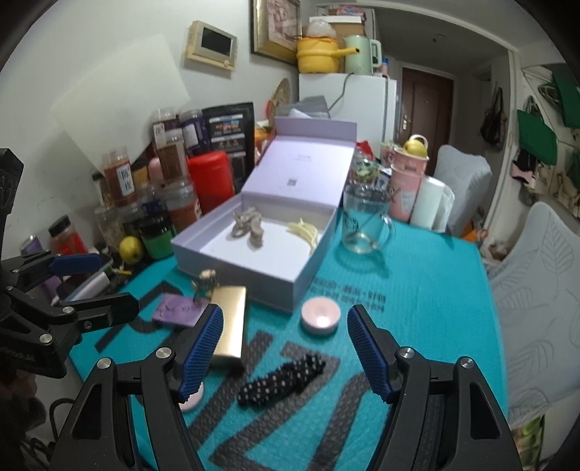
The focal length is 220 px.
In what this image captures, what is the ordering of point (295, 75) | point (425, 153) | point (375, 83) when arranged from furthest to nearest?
point (295, 75), point (375, 83), point (425, 153)

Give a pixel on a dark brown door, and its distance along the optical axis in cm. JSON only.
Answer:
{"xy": [428, 108], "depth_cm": 257.4}

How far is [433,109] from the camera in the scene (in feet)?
8.306

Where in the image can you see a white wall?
(90, 73)

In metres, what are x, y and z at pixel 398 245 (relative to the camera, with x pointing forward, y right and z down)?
(0.412, 0.229, -0.003)

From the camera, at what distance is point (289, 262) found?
378 millimetres

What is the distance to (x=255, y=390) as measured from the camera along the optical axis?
18.5cm

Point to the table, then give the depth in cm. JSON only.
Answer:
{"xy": [435, 290], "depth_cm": 30.7}

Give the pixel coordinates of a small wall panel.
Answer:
[212,45]

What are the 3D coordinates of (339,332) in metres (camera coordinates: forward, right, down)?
(0.264, 0.069, 0.108)

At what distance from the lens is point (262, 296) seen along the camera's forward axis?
29.9 centimetres

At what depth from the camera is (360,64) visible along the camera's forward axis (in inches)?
31.15

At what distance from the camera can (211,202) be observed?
0.471 m

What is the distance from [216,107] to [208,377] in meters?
0.575

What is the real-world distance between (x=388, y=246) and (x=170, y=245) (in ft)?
1.401

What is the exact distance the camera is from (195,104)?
55.8 centimetres

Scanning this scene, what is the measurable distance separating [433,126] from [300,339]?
4033 mm

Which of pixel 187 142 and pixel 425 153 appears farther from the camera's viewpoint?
pixel 187 142

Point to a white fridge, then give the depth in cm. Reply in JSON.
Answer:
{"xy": [347, 105], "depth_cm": 92.3}

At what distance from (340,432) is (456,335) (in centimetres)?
21.2

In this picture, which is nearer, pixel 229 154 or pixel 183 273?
pixel 183 273

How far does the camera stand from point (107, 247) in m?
0.385
